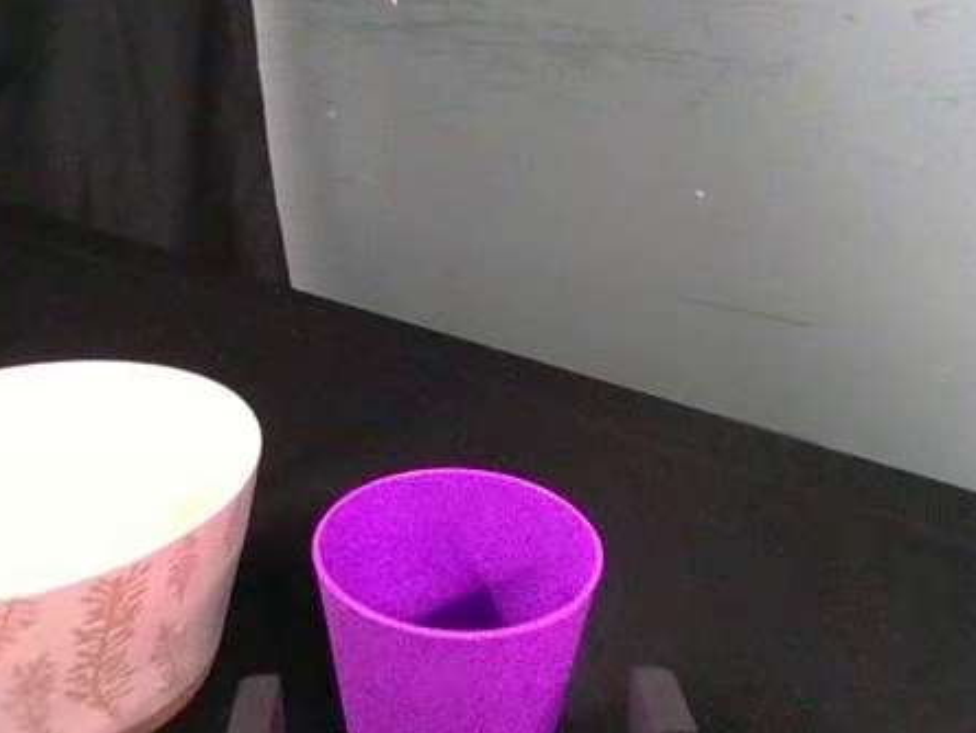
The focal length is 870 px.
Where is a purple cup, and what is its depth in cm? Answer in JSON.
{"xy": [457, 573], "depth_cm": 23.2}
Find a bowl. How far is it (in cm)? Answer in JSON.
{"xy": [5, 545], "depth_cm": 29.6}
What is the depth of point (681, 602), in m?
0.312
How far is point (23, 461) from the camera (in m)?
0.297
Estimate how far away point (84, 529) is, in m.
0.307
